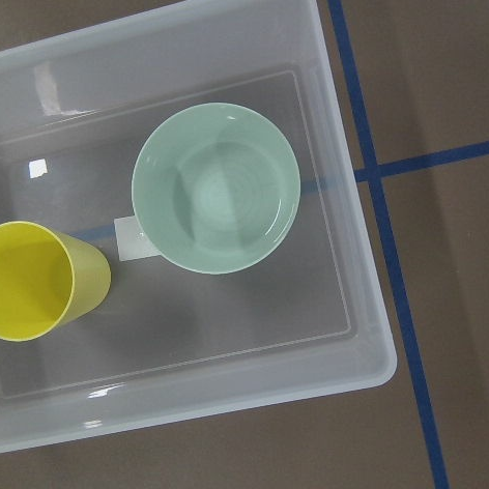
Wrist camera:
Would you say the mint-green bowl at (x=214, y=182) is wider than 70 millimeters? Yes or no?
yes
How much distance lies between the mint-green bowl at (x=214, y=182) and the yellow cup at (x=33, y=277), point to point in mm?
It comes to 155 millimeters.
